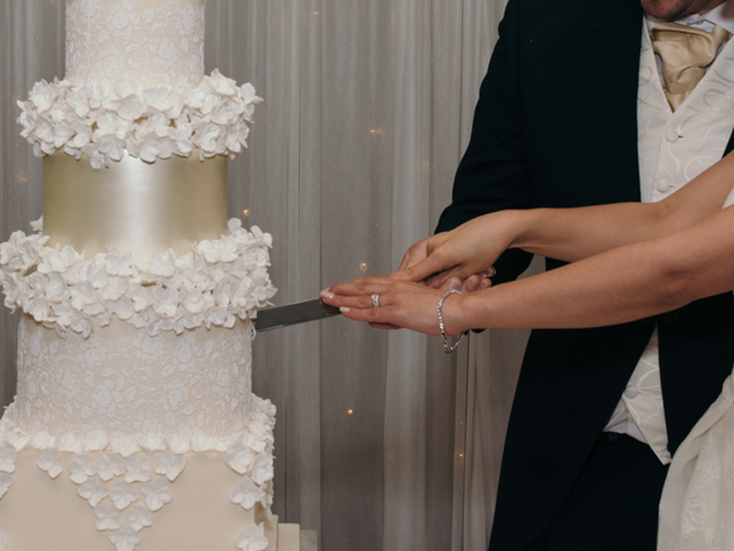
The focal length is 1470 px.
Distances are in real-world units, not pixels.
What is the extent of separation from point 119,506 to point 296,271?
8.26 ft

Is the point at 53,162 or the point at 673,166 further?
the point at 673,166

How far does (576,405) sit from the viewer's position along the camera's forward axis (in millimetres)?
2625

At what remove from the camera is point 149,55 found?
1.97 meters

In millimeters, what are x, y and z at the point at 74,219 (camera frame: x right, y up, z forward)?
(-398, 75, 1983)

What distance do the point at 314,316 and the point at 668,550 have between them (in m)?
0.68

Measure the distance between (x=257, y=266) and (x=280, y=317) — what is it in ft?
0.54

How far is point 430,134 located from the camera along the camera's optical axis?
4.47m

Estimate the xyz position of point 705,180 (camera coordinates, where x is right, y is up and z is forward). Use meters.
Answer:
(0.56, 0.15, 2.46)

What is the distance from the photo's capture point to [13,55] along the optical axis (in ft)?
14.2

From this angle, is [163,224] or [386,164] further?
[386,164]

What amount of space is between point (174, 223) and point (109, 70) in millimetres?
221

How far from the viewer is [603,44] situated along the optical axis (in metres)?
2.69

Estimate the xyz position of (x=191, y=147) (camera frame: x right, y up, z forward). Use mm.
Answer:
(-234, 170, 1958)

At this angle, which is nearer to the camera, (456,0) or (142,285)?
(142,285)

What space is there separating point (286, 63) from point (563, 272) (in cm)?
232

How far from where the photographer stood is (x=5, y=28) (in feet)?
14.3

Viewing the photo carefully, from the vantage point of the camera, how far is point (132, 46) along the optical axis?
1.96m

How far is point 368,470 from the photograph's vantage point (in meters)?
4.60

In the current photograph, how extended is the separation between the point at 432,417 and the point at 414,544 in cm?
41

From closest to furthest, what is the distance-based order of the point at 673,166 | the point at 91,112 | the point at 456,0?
the point at 91,112
the point at 673,166
the point at 456,0

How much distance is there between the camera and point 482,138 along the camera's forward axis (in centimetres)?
282

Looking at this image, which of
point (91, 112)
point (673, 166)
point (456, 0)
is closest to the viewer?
point (91, 112)
